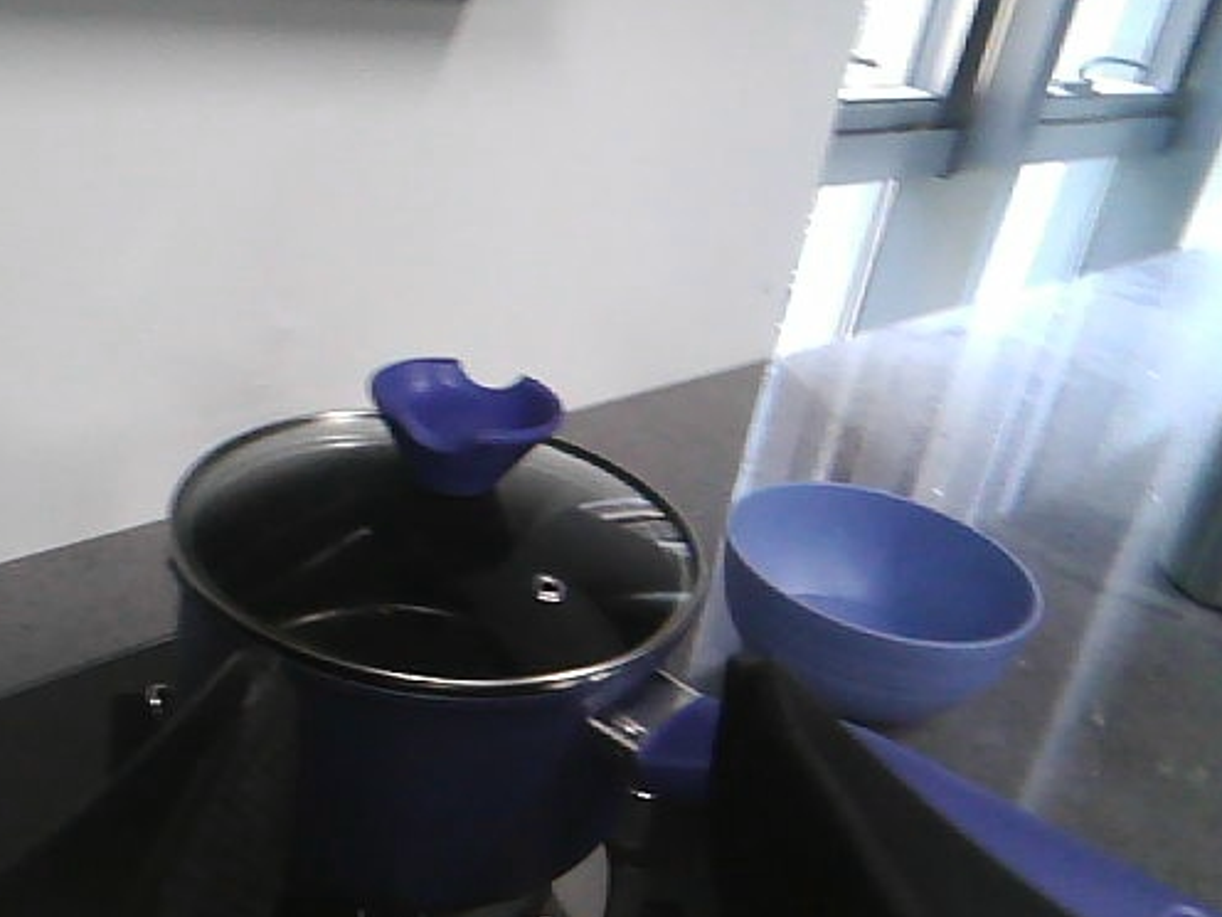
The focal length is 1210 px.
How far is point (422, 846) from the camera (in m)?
0.33
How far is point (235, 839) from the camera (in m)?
0.09
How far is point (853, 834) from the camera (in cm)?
8.2
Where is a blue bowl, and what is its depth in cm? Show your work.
Pixel: (893, 610)
Opposite edges: (728, 533), (1004, 671)
Span in the image = sqrt((1004 - 728)^2 + (671 - 533)^2) = 309 px
Actual span ≈ 14.7 cm
Distance = focal length * actual span / span in the image = 1210 * 14.7 / 309 = 57.6 cm
